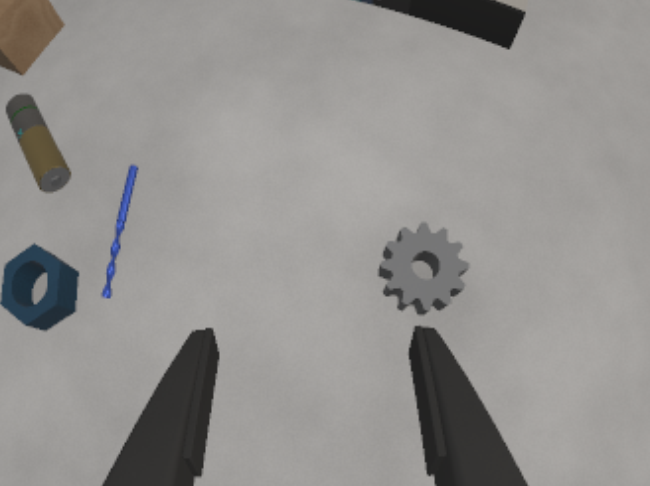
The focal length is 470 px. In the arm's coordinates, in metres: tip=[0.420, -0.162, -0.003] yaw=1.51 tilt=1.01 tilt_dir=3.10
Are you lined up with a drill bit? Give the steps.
Drill bit: at (119, 228)
Going straight down, the gripper lands at: (315, 345)
Error right in the image ≈ -0.070 m
Error up in the image ≈ 0.041 m
Image right, in the arm's axes = (cos(yaw), sin(yaw)) = (cos(1.51), sin(1.51)) = (0.061, 0.998)
Image up, in the arm's axes = (-sin(yaw), cos(yaw)) = (-0.998, 0.061)
Move = error right · image right + error up · image up = -0.070 · (0.061, 0.998) + 0.041 · (-0.998, 0.061) = (-0.045, -0.067) m
Goal = tip + move = (0.420, -0.162) + (-0.045, -0.067) = (0.375, -0.229) m
Distance to move = √((-0.045)² + (-0.067)²) = 0.081 m
Lined up (within 0.02 m)? 0.081 ≥ 0.02, so no
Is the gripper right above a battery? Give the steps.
Battery: at (38, 143)
Going straight down, the gripper lands at: (315, 345)
Error right in the image ≈ -0.107 m
Error up in the image ≈ 0.074 m
Image right, in the arm's axes = (cos(yaw), sin(yaw)) = (cos(1.51), sin(1.51)) = (0.061, 0.998)
Image up, in the arm's axes = (-sin(yaw), cos(yaw)) = (-0.998, 0.061)
Move = error right · image right + error up · image up = -0.107 · (0.061, 0.998) + 0.074 · (-0.998, 0.061) = (-0.080, -0.102) m
Goal = tip + move = (0.420, -0.162) + (-0.080, -0.102) = (0.340, -0.264) m
Distance to move = √((-0.080)² + (-0.102)²) = 0.130 m
Lined up (within 0.02 m)? 0.130 ≥ 0.02, so no
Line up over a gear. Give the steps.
Gear: at (433, 257)
Going straight down, the gripper lands at: (315, 345)
Error right in the image ≈ 0.037 m
Error up in the image ≈ 0.026 m
Image right, in the arm's axes = (cos(yaw), sin(yaw)) = (cos(1.51), sin(1.51)) = (0.061, 0.998)
Image up, in the arm's axes = (-sin(yaw), cos(yaw)) = (-0.998, 0.061)
Move = error right · image right + error up · image up = 0.037 · (0.061, 0.998) + 0.026 · (-0.998, 0.061) = (-0.024, 0.039) m
Goal = tip + move = (0.420, -0.162) + (-0.024, 0.039) = (0.396, -0.123) m
Distance to move = √((-0.024)² + 0.039²) = 0.046 m
Lined up to begin with (within 0.02 m)? 0.046 ≥ 0.02, so no
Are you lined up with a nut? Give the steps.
Nut: at (24, 283)
Going straight down, the gripper lands at: (315, 345)
Error right in the image ≈ -0.106 m
Error up in the image ≈ 0.019 m
Image right, in the arm's axes = (cos(yaw), sin(yaw)) = (cos(1.51), sin(1.51)) = (0.061, 0.998)
Image up, in the arm's axes = (-sin(yaw), cos(yaw)) = (-0.998, 0.061)
Move = error right · image right + error up · image up = -0.106 · (0.061, 0.998) + 0.019 · (-0.998, 0.061) = (-0.025, -0.105) m
Goal = tip + move = (0.420, -0.162) + (-0.025, -0.105) = (0.395, -0.267) m
Distance to move = √((-0.025)² + (-0.105)²) = 0.108 m
Lined up (within 0.02 m)? 0.108 ≥ 0.02, so no
